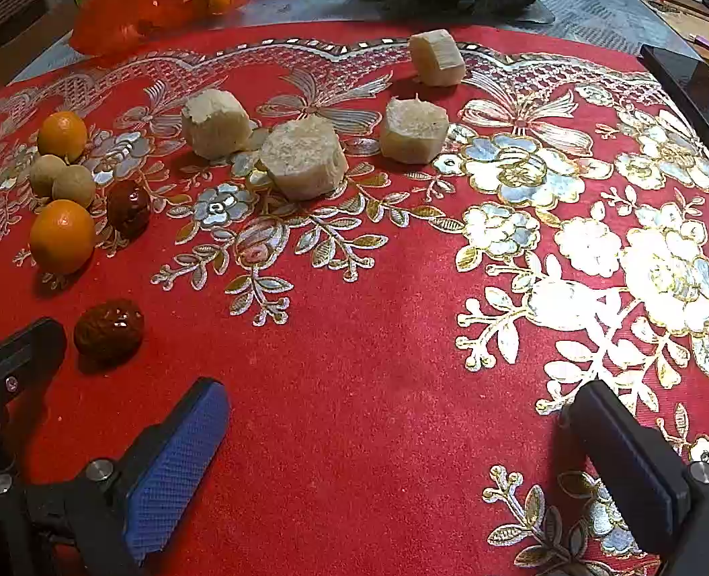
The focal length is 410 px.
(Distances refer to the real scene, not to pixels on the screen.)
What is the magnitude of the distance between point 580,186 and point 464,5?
0.715ft

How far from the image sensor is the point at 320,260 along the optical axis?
144 millimetres

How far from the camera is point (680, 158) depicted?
0.161 m

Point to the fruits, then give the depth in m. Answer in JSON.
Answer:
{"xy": [61, 235], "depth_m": 0.136}

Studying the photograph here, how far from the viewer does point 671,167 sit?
6.20 inches

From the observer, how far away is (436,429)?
0.109 meters

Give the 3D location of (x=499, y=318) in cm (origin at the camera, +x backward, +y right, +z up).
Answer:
(-12.5, 4.6, -1.0)

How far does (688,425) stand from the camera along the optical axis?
95 mm

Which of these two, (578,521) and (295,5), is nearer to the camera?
(578,521)

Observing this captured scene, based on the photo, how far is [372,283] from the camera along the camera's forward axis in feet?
0.450

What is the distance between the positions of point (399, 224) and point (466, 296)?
0.038 m

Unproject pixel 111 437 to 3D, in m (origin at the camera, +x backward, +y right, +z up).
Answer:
(-0.114, -0.081, -0.050)

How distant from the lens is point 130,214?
151 mm

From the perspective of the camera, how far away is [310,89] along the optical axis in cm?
21.0

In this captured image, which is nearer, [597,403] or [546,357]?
[597,403]

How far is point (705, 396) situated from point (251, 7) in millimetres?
452

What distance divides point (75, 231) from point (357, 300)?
4.69 inches

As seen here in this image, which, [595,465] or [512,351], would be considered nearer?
[595,465]
